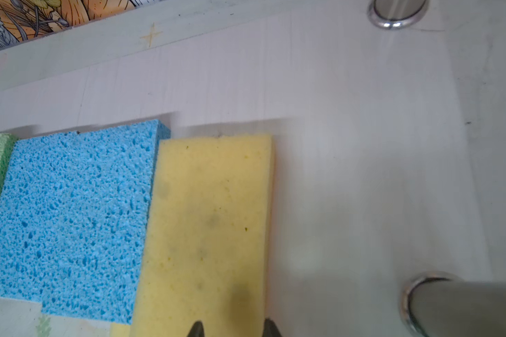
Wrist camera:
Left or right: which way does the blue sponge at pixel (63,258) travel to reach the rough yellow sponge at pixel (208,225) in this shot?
Right

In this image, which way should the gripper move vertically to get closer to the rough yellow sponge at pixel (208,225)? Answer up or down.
Up

